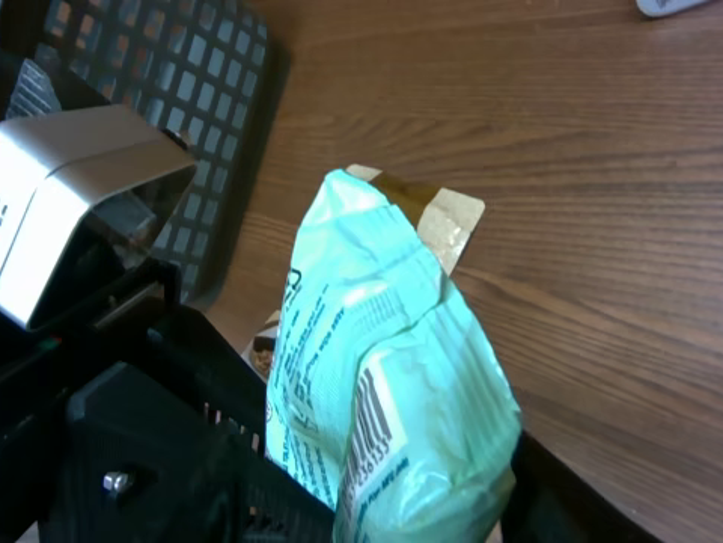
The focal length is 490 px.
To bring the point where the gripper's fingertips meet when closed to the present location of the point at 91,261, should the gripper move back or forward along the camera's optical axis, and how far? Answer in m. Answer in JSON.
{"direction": "forward", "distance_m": 0.025}

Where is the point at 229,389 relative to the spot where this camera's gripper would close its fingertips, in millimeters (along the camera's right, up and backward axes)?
(-44, -1, -54)

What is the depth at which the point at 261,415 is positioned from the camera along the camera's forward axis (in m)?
0.148

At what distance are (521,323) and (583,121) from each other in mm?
154

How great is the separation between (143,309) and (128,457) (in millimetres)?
52

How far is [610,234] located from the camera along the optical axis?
322 mm

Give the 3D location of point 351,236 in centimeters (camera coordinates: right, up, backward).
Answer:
(-0.2, 0.6, -8.9)

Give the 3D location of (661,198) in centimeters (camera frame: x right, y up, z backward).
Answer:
(19.5, 4.7, -30.6)

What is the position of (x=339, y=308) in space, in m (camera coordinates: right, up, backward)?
(-0.004, -0.006, -0.084)

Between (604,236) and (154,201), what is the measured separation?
0.977 feet

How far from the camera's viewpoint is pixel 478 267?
0.380 metres

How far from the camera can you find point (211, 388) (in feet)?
0.490

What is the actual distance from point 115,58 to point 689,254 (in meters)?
0.461

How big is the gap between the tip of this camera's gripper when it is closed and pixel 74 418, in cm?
7.7

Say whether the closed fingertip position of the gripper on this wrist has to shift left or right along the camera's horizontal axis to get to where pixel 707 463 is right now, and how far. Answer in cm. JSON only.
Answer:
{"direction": "right", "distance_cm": 19.3}

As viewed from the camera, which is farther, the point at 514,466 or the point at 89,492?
the point at 89,492

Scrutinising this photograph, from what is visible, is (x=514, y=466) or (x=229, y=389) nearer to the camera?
(x=514, y=466)

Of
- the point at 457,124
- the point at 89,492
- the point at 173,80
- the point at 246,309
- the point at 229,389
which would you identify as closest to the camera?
the point at 89,492

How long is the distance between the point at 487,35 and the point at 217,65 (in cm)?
26.6

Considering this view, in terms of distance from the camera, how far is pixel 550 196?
354 millimetres

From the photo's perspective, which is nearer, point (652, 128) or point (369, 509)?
point (369, 509)

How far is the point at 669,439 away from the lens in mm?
282

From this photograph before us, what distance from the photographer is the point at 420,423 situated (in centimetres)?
7.1

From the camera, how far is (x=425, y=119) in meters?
0.438

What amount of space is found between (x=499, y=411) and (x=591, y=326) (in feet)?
0.904

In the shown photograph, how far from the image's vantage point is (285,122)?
565mm

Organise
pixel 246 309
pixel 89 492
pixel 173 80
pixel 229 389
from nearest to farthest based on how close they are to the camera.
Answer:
pixel 89 492 < pixel 229 389 < pixel 173 80 < pixel 246 309
